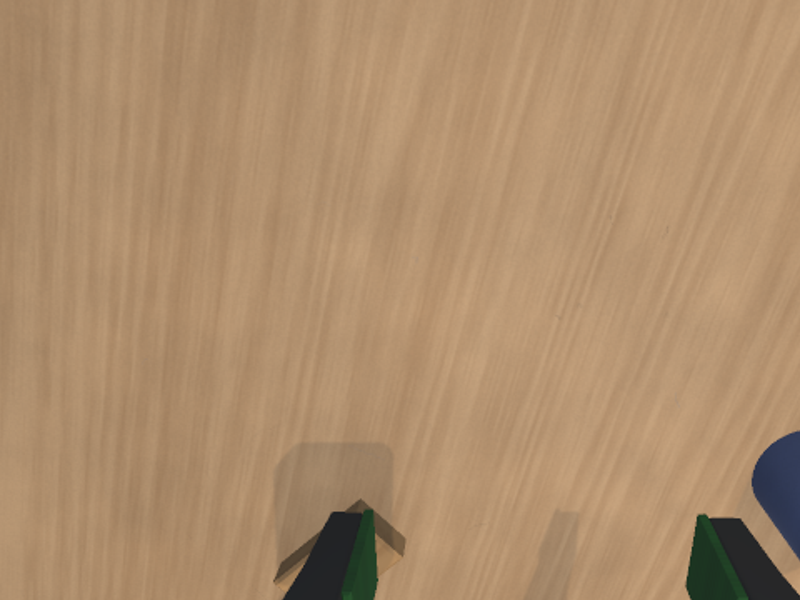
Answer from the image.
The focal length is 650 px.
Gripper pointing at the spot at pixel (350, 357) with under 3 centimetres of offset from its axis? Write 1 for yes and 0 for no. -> 0
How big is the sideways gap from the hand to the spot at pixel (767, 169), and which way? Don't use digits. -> Seven centimetres to the right
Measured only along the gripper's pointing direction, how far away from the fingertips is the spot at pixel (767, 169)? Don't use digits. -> Eight centimetres
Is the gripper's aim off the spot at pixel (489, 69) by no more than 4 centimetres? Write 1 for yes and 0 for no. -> 0
